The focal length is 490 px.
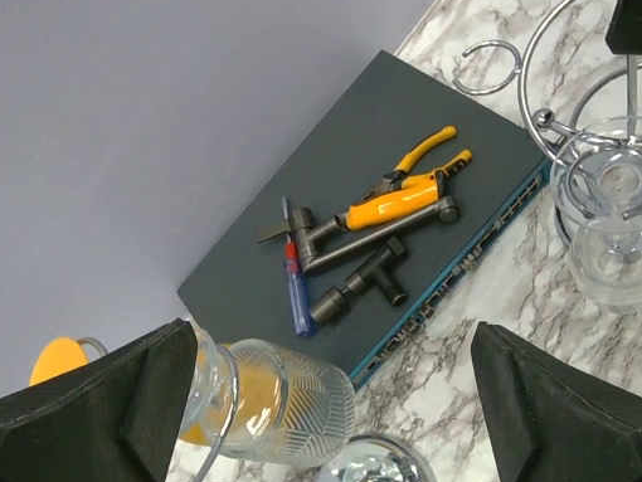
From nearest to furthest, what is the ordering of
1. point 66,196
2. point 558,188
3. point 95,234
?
point 558,188 → point 66,196 → point 95,234

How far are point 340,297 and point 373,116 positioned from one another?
9.74 inches

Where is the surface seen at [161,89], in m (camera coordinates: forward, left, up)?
(0.563, 0.174, 0.165)

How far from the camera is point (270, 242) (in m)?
0.65

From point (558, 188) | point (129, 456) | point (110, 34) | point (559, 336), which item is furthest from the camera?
point (110, 34)

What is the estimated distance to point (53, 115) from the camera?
512 mm

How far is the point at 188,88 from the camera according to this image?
1.902 feet

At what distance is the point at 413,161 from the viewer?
57.5 centimetres

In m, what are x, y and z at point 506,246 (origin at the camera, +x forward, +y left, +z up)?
(0.535, -0.206, -0.006)

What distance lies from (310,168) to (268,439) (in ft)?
1.44

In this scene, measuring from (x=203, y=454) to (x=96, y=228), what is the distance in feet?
1.05

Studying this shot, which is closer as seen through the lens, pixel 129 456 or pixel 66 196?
pixel 129 456

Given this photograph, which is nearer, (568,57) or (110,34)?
(110,34)

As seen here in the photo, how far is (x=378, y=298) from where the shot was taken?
54.4 cm

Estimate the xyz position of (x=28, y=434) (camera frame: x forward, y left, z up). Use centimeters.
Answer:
(7.3, 4.3, -2.9)

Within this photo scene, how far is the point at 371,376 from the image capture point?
0.56 metres

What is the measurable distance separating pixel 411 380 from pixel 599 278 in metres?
0.26

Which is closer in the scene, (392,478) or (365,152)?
(392,478)

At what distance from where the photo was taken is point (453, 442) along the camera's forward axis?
19.27 inches

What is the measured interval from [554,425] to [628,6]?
24.9cm

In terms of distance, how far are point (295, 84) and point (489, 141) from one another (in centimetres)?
26.6

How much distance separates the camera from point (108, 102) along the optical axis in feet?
1.76

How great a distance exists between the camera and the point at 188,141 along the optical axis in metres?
0.61
